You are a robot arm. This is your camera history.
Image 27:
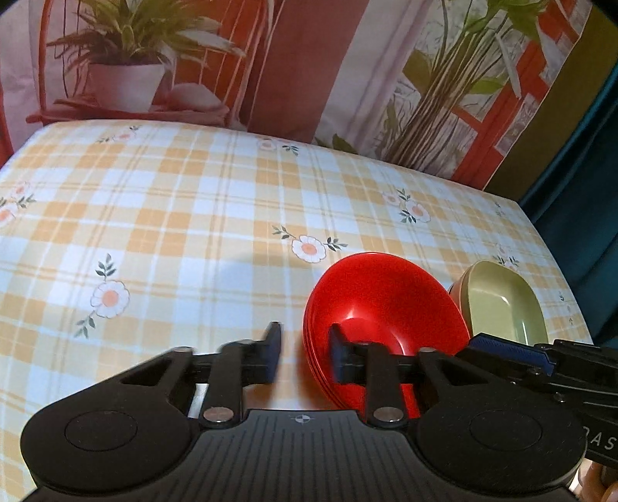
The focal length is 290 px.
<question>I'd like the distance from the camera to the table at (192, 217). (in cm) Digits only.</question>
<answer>23.7</answer>
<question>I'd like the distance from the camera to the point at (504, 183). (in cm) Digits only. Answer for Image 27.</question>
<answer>55.0</answer>
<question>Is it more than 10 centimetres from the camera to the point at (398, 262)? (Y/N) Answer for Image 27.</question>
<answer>Y</answer>
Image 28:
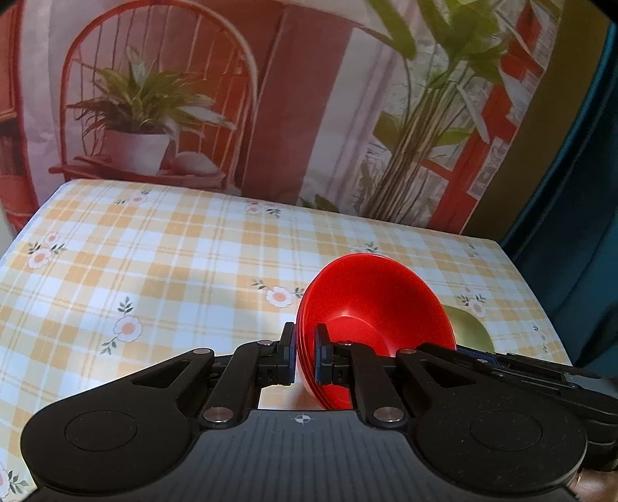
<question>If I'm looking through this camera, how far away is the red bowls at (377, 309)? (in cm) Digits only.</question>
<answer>20.2</answer>
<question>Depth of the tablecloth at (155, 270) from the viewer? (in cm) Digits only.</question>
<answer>30.0</answer>
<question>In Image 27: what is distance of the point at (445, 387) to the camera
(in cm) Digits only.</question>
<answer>6.6</answer>
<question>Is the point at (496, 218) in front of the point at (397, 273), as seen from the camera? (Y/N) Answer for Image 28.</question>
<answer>N</answer>
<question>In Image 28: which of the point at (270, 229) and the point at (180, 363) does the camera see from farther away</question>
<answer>point at (270, 229)</answer>
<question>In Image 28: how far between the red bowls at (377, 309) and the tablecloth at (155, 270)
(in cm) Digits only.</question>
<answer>24.4</answer>
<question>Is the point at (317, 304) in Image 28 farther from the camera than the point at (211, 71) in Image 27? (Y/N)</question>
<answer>N</answer>
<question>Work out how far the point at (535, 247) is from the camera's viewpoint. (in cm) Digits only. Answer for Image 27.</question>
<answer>42.2</answer>
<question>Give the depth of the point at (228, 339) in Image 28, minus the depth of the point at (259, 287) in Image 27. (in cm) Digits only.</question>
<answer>5.2</answer>
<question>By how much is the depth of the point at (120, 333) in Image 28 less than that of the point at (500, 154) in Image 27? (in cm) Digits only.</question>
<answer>22.9</answer>
